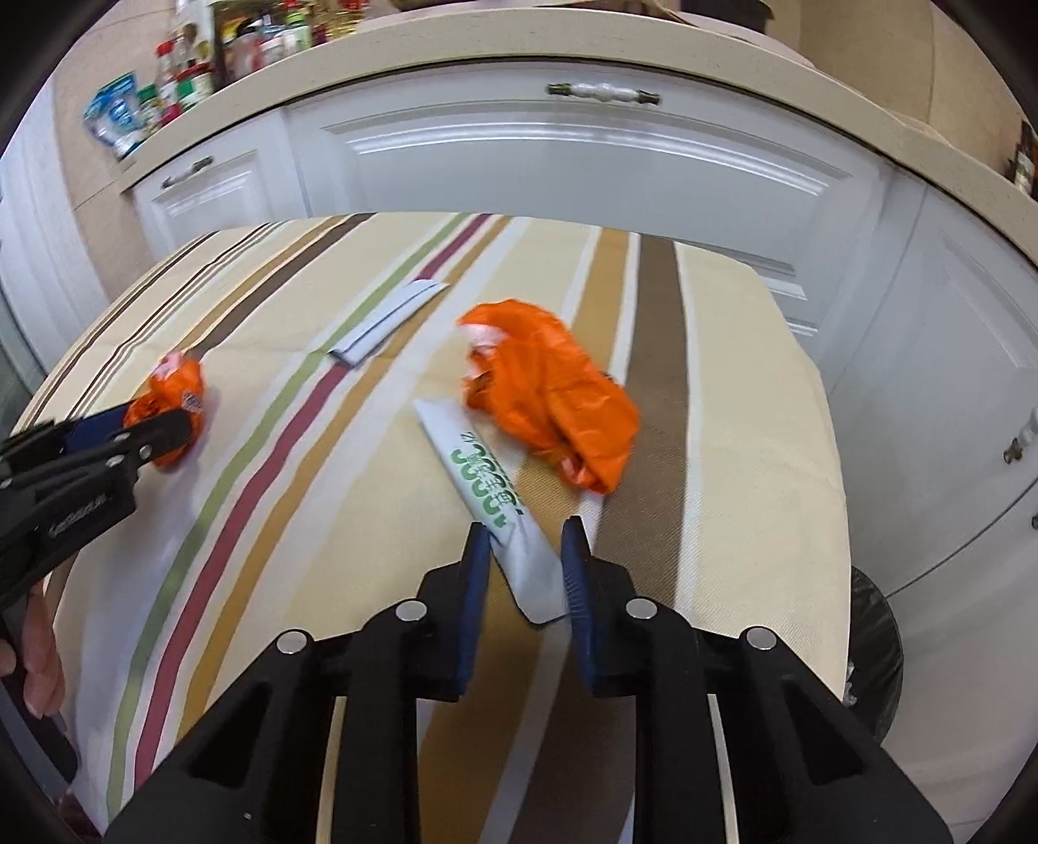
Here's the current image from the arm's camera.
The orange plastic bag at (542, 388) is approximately 0.035 m in width.
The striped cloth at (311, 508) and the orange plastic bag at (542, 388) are 0.097 m apart.
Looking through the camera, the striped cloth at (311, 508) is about 0.135 m away.
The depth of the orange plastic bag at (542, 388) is 0.120 m.
